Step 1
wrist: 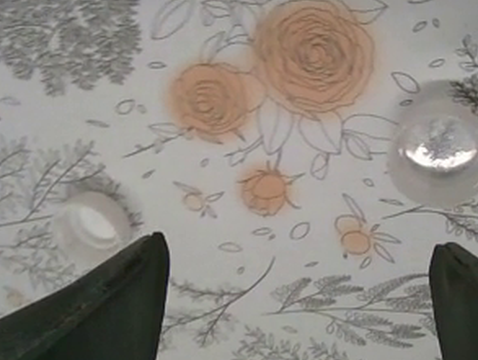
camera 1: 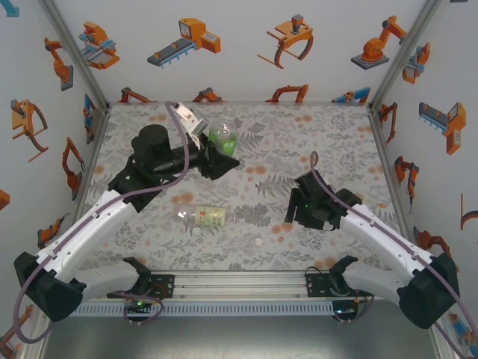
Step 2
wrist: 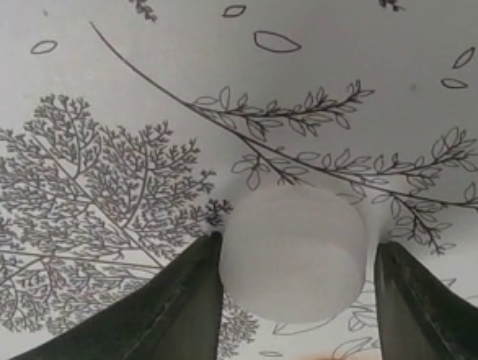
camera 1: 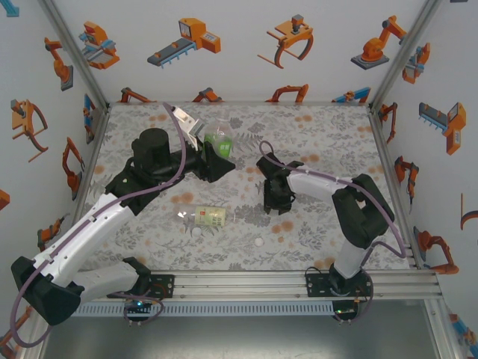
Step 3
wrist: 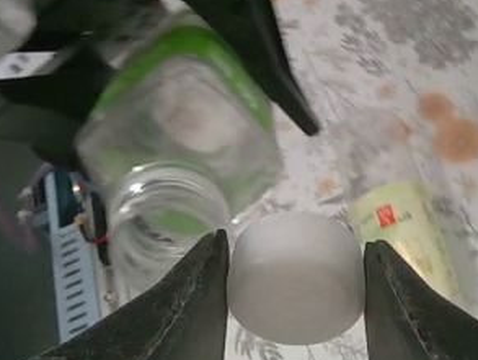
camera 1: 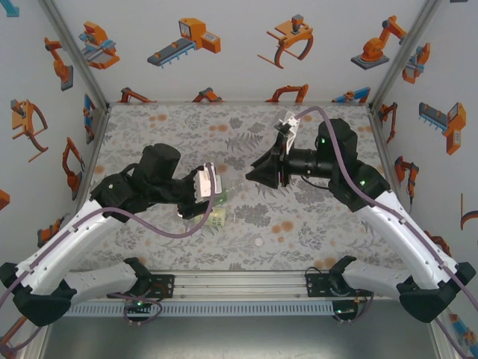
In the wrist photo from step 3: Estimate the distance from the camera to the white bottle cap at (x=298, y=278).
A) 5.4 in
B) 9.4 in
A)
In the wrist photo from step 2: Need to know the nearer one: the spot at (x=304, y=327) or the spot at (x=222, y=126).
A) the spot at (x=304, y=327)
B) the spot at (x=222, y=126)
B)
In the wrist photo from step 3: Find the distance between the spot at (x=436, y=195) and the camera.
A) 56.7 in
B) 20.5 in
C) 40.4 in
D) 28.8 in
B)
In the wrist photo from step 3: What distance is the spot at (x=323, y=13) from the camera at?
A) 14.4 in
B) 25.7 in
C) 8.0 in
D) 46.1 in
B)
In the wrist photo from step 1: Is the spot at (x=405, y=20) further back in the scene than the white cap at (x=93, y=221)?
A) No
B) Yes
A)
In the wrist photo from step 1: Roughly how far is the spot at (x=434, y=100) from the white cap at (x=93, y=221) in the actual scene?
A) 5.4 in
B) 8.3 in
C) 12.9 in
A)
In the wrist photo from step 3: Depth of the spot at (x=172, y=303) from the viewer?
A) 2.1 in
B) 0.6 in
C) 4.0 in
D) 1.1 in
C)
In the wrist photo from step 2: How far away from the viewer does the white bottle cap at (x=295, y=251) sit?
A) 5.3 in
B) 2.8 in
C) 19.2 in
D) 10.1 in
A)
